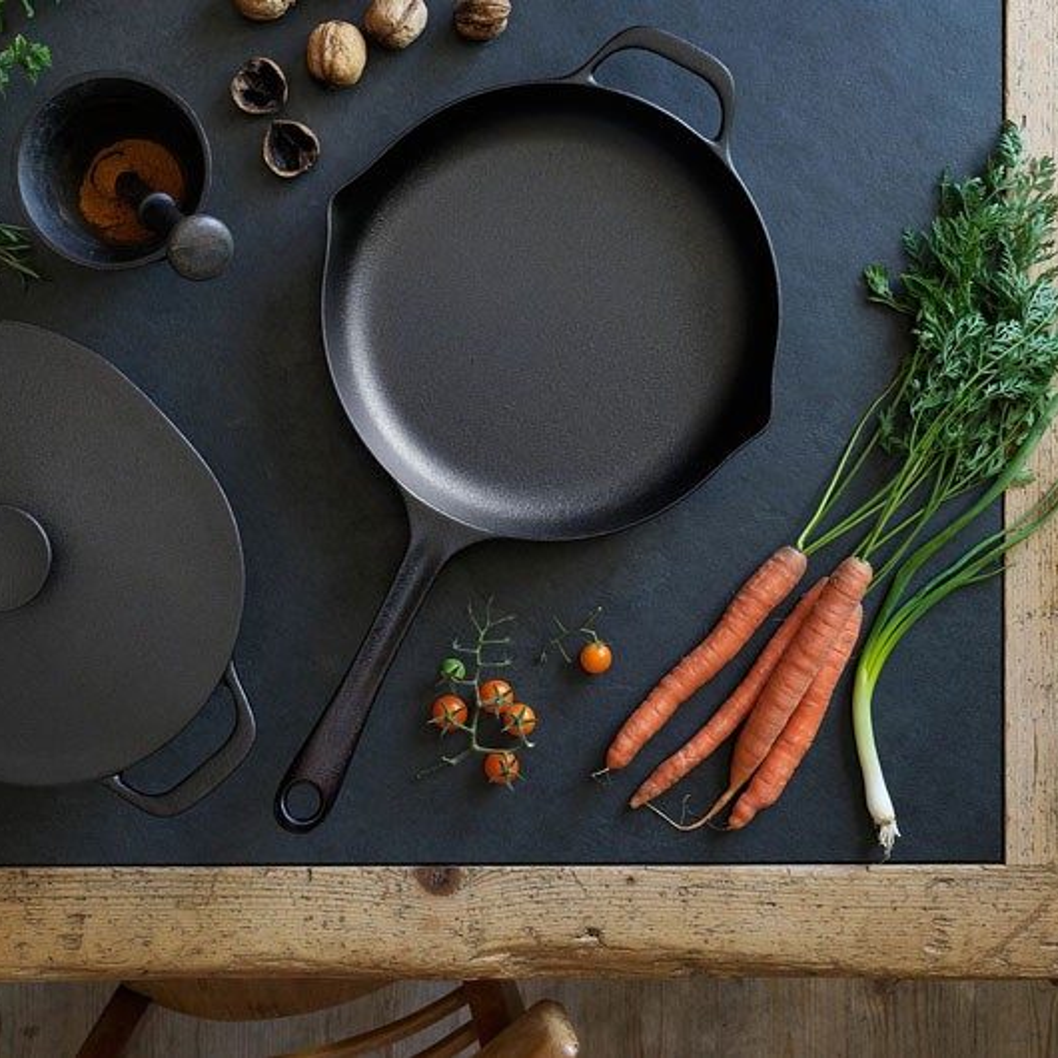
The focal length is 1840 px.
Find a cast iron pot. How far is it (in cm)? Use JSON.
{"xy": [10, 553], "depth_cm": 92.4}
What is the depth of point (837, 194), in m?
1.06
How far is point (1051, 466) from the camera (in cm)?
105.9
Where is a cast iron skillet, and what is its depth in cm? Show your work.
Location: (539, 334)
Edge pixels: (288, 825), (683, 40)
Size in pixels = √((683 − 288)² + (825 − 40)²) = 879 px
Physical size ≈ 50.2 cm
Distance = focal length × physical size ÷ size in pixels = 1840 × 50.2 ÷ 879 = 105.1 cm
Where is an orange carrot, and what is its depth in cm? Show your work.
Location: (795, 673)
Edge pixels: (711, 817), (861, 559)
Size in pixels = √((861 − 711)² + (817 − 559)²) = 298 px
Physical size ≈ 16.9 cm
Distance = focal length × physical size ÷ size in pixels = 1840 × 16.9 ÷ 298 = 104.3 cm
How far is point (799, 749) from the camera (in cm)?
105.2
